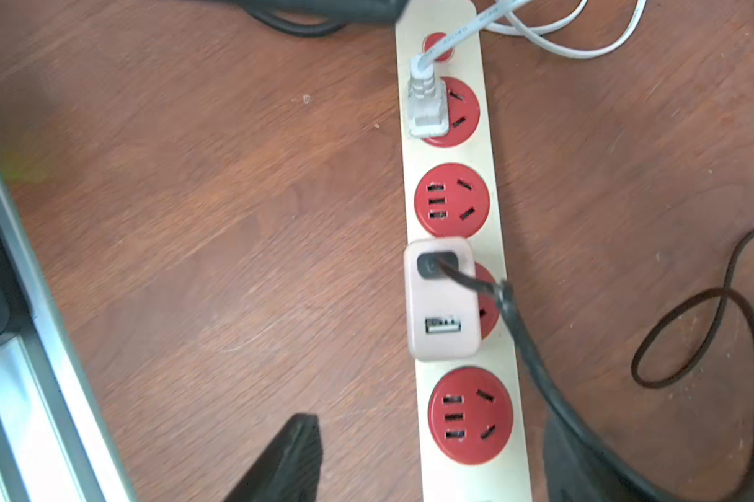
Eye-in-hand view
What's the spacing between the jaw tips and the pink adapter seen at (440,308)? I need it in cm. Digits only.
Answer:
5.3
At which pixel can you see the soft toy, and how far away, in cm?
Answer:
no soft toy in view
